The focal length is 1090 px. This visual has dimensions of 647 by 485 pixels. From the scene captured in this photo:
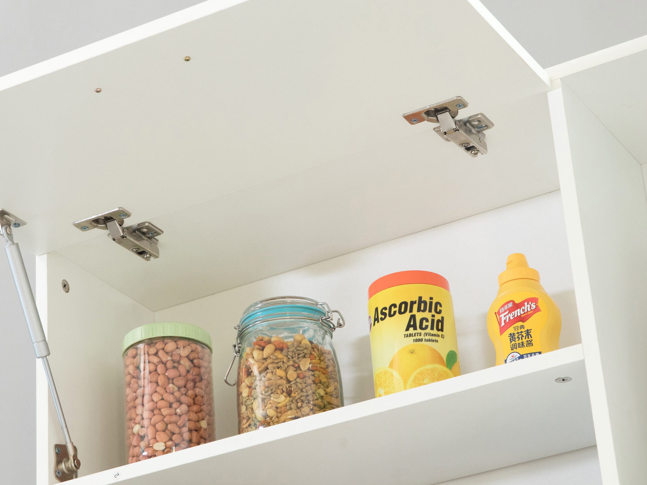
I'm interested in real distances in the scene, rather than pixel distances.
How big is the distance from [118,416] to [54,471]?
0.55 feet

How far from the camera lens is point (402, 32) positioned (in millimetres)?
1099

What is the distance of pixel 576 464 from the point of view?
1301mm

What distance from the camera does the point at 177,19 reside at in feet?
3.50

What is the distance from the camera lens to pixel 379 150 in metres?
1.32

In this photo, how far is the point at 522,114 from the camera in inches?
49.8

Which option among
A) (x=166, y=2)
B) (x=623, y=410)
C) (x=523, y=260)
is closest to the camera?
(x=623, y=410)

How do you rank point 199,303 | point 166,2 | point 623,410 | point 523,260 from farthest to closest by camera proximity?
point 166,2, point 199,303, point 523,260, point 623,410

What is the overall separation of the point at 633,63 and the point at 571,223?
0.65 ft

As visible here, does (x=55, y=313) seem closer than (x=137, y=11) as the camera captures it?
Yes

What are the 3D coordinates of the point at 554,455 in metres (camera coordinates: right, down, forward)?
(0.28, 0.26, 1.32)

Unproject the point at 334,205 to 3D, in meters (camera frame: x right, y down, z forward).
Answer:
(0.01, -0.05, 1.43)

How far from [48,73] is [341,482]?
605 millimetres

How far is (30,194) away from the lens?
1319 mm

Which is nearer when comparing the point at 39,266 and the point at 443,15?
the point at 443,15

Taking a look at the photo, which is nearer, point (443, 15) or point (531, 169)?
point (443, 15)

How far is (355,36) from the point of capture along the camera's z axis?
43.3 inches

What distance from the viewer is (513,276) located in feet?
4.12

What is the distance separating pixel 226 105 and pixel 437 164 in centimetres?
30

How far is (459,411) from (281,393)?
232 millimetres

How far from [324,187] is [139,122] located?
11.0 inches

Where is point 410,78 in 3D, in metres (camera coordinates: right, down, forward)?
(0.09, -0.18, 1.18)

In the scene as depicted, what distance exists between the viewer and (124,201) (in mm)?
1358
